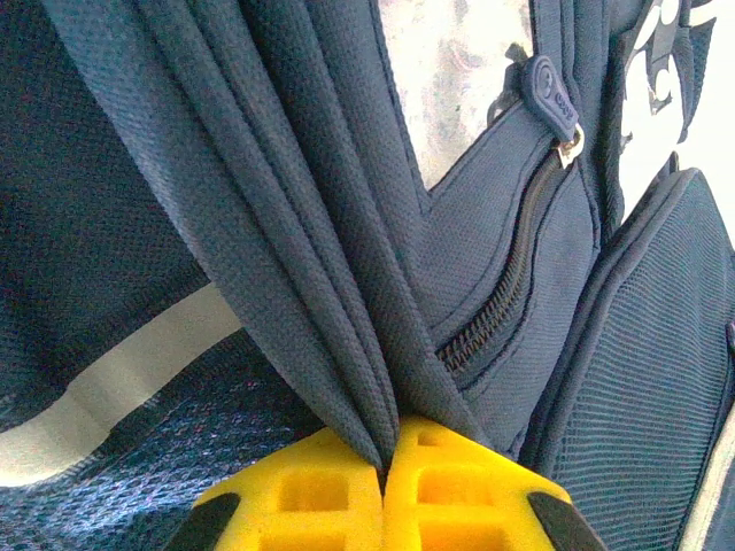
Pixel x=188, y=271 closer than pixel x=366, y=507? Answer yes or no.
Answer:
No.
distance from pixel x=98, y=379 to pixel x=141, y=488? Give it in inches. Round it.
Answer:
Roughly 1 inch.
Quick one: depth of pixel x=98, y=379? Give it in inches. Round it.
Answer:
3 inches from the camera.
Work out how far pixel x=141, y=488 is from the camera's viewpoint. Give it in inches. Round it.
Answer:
Approximately 3 inches.
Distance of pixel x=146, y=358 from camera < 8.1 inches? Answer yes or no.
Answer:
Yes.
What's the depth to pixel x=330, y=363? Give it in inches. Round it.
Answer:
Close to 3 inches.
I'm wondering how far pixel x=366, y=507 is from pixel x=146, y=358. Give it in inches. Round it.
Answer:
Around 2 inches.
